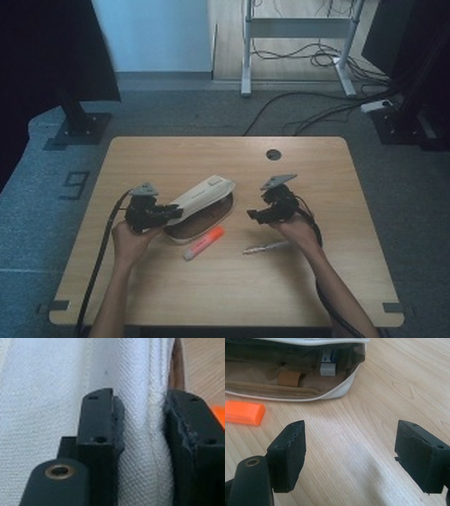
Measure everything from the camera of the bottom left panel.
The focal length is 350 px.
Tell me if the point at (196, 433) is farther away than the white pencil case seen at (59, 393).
No.
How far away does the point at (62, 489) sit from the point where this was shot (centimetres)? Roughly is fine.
7 centimetres.
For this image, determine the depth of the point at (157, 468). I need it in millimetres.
99 millimetres.
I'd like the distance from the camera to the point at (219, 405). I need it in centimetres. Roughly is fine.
23 centimetres.
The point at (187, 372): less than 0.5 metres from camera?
Yes.
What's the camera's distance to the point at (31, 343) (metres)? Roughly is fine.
0.21 metres.
